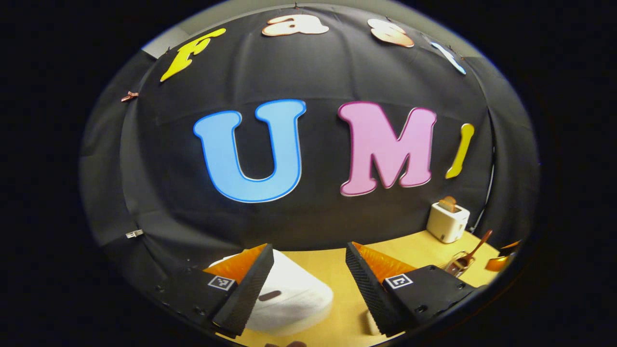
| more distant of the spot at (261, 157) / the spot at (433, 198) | the spot at (433, 198) |
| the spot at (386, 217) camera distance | 50.8cm |
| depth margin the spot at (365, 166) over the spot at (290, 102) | 6.6cm |
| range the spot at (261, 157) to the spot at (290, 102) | 18.2cm |
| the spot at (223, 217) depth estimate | 47.2cm |
